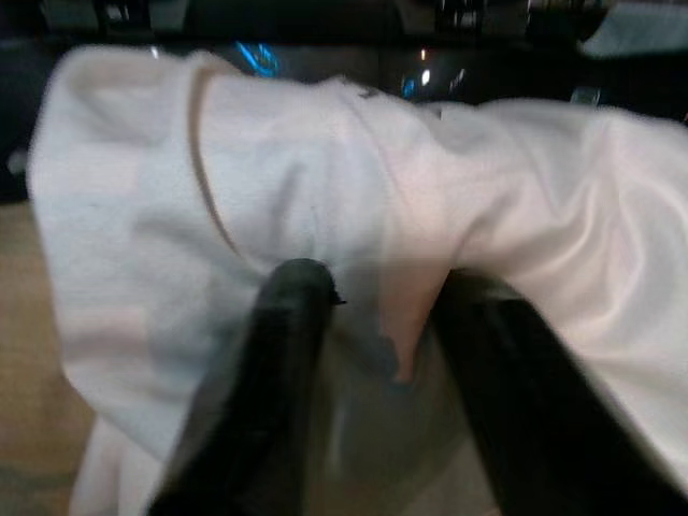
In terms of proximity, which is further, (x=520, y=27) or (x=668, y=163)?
(x=520, y=27)

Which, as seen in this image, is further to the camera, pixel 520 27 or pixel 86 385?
pixel 520 27

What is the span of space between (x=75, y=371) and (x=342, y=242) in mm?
66

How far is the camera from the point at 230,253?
0.324 feet

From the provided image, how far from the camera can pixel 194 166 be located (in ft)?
0.320

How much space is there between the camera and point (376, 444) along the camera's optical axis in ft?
0.325

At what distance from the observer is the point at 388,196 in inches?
3.64

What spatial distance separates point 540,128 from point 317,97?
0.197ft

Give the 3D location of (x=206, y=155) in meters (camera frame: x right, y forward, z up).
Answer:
(-0.032, 0.101, 0.023)

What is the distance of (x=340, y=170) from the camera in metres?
0.097

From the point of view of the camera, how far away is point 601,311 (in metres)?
0.105

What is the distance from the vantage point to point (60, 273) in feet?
0.310

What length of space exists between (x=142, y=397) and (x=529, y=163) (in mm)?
104

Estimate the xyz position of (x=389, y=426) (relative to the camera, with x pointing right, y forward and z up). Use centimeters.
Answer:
(1.0, 9.9, -4.0)

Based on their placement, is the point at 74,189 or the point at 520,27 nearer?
the point at 74,189

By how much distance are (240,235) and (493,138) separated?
6.5 cm

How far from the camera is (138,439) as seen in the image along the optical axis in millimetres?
97

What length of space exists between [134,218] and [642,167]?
0.416 feet

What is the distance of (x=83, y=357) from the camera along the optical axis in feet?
0.314

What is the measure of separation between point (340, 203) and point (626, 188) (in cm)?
7.6

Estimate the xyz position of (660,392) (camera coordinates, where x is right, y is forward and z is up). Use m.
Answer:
(0.072, 0.097, -0.032)
